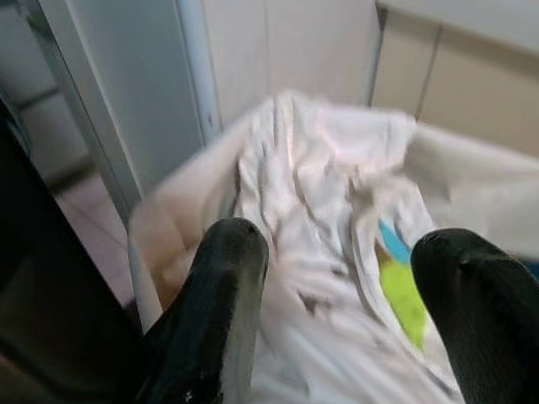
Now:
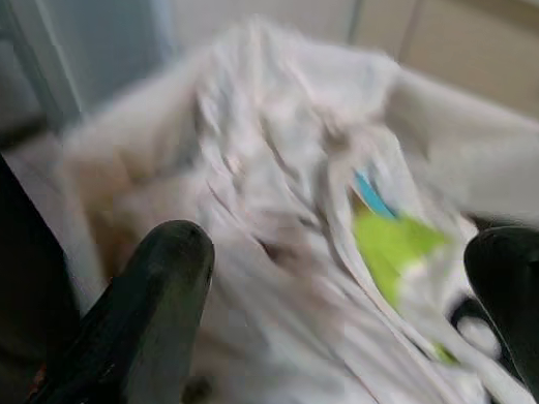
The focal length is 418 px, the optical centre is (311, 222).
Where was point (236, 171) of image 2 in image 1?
[273, 227]
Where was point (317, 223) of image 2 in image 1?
[347, 272]
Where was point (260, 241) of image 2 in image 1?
[297, 292]
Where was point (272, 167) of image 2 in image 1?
[305, 222]
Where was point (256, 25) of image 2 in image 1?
[286, 97]
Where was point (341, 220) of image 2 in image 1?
[368, 268]
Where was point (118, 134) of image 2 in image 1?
[173, 204]
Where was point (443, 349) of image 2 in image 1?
hidden
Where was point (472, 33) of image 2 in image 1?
[485, 82]
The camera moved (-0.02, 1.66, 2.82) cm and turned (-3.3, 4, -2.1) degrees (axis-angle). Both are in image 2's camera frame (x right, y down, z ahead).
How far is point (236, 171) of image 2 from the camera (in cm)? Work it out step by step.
In image 1: (273, 227)
Lens distortion: small
With the camera's turn undone = (273, 227) rotated by (3.3, -4, 2.1) degrees = (244, 201)
Disparity in y = 201 − 171 = 30 px
Pixels from centre = 201 − 222 = -21 px
Depth = (focal length × move down − pixels from centre × move ahead) / disparity = (418 × 1.66 − (-21) × 2.82) / 30 = (693.88 − (-59.22)) / 30 = 753.1 / 30 = 25.1 cm
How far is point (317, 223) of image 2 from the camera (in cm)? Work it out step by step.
In image 1: (347, 272)
Lens distortion: small
With the camera's turn undone = (347, 272) rotated by (3.3, -4, 2.1) degrees = (316, 248)
Disparity in y = 248 − 223 = 25 px
Pixels from centre = 248 − 222 = 26 px
Depth = (focal length × move down − pixels from centre × move ahead) / disparity = (418 × 1.66 − 26 × 2.82) / 25 = (693.88 − 73.32) / 25 = 620.56 / 25 = 24.8 cm
